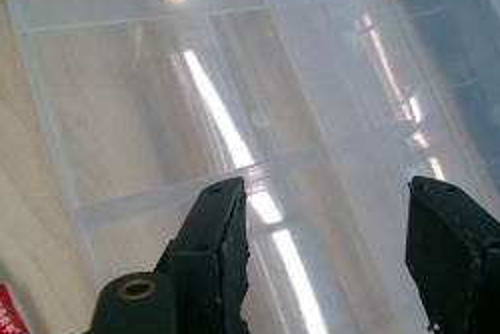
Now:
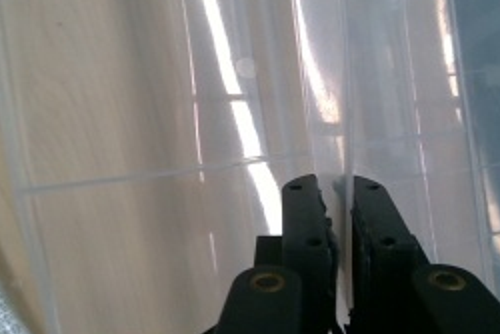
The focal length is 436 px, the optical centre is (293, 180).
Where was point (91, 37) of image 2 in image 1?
[106, 127]
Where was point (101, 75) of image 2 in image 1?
[118, 157]
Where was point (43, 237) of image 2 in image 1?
[83, 309]
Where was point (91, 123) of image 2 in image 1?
[114, 199]
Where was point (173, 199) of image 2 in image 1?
hidden
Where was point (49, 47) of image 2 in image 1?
[72, 142]
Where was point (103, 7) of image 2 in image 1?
[113, 101]
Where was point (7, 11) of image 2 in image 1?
[35, 119]
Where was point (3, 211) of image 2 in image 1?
[45, 290]
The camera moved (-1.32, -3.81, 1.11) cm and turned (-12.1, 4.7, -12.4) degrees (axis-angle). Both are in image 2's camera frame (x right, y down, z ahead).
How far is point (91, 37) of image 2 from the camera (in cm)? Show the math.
In image 1: (106, 127)
Lens distortion: small
Corrected for the turn = (106, 127) rotated by (12.1, -4.7, 12.4) degrees = (77, -22)
Disparity in y = -22 − 37 = -59 px
Pixels from centre = -22 − 180 = -202 px
Depth = (focal length × move down − pixels from centre × move ahead) ÷ disparity = (436 × (-3.81) − (-202) × 1.11) ÷ (-59) = (-1661.16 − (-224.22)) ÷ (-59) = -1436.94 ÷ (-59) = 24.4 cm
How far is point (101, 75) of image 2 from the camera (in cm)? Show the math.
In image 1: (118, 157)
Lens distortion: small
Corrected for the turn = (118, 157) rotated by (12.1, -4.7, 12.4) degrees = (86, 15)
Disparity in y = 15 − 75 = -60 px
Pixels from centre = 15 − 180 = -165 px
Depth = (focal length × move down − pixels from centre × move ahead) ÷ disparity = (436 × (-3.81) − (-165) × 1.11) ÷ (-60) = (-1661.16 − (-183.15)) ÷ (-60) = -1478.01 ÷ (-60) = 24.6 cm
